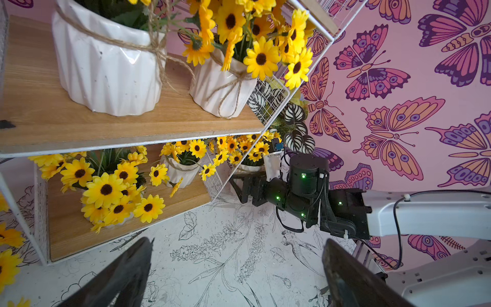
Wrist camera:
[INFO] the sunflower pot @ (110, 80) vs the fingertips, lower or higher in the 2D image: higher
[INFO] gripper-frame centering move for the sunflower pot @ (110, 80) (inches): left: 4 and up: 3
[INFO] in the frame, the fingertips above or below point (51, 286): above
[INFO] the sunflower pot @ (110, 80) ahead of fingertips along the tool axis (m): 0.09
